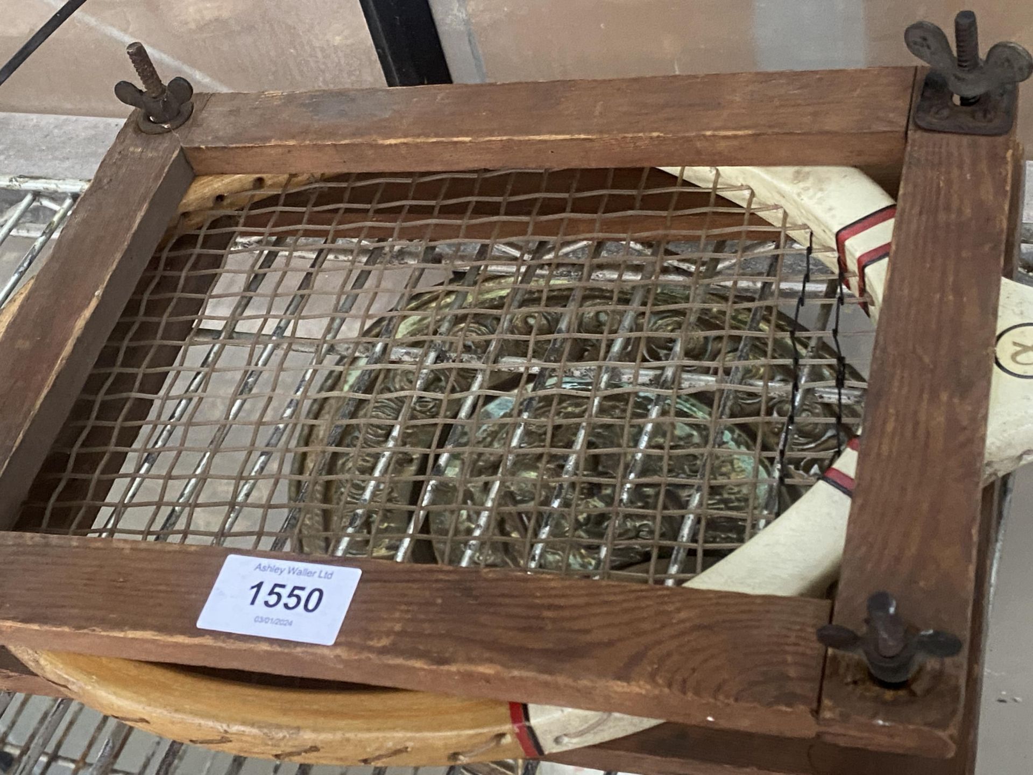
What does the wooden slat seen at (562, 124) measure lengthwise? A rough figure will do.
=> I'd put the wooden slat seen at (562, 124) at 9in.
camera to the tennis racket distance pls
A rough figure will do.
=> About 21in from the camera.
